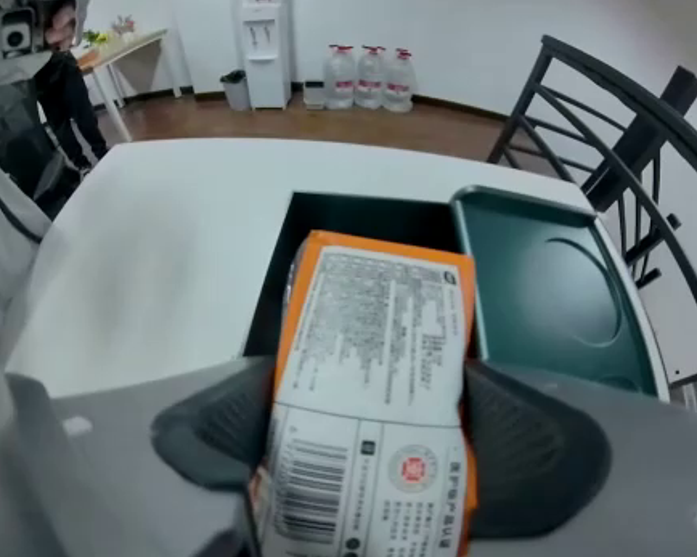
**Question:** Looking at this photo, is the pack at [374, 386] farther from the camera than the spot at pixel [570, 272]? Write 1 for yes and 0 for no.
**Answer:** 0

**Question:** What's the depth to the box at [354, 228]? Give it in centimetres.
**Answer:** 18.1 cm

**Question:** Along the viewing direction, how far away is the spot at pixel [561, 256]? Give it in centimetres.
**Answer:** 13.2 cm

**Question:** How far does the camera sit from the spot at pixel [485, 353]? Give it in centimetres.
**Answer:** 10.8 cm

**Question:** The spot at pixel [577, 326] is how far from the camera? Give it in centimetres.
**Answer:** 11.3 cm

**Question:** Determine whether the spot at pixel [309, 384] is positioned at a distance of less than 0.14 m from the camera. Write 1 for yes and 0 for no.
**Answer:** 1

